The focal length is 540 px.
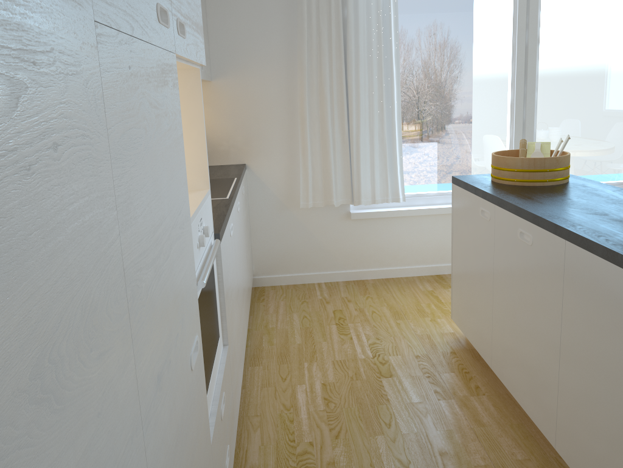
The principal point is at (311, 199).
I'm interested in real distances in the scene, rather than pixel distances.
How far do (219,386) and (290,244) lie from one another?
7.64 ft

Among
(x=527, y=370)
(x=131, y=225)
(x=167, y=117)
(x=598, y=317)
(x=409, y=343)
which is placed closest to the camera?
(x=131, y=225)

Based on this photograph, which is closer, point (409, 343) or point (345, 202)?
point (409, 343)

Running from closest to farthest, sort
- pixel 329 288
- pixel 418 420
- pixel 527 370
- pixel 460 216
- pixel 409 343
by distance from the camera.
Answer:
pixel 527 370
pixel 418 420
pixel 460 216
pixel 409 343
pixel 329 288

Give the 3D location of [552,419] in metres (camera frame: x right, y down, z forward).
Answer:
(0.90, 0.82, 2.01)

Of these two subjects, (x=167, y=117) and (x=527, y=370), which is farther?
(x=527, y=370)

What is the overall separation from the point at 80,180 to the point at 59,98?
97 millimetres

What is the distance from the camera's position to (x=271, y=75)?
3.84m

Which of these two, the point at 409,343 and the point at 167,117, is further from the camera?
the point at 409,343

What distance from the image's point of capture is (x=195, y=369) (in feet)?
4.29

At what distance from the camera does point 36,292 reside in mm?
490

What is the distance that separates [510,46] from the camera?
4.01 metres

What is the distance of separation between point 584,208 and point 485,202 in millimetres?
494

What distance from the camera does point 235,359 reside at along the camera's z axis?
2305mm

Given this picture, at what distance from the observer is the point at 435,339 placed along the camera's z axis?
3.15 m

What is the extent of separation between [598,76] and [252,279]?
303cm

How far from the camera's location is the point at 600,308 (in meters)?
1.67

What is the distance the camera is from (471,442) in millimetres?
2223

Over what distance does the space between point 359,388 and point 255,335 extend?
2.85 ft

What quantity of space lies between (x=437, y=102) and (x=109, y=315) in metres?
3.68

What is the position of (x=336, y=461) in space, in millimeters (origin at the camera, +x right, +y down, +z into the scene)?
(101, 1042, 2148)

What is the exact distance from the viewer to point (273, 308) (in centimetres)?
370

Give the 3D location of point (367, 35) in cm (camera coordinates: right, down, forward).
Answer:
(39, -115, 376)
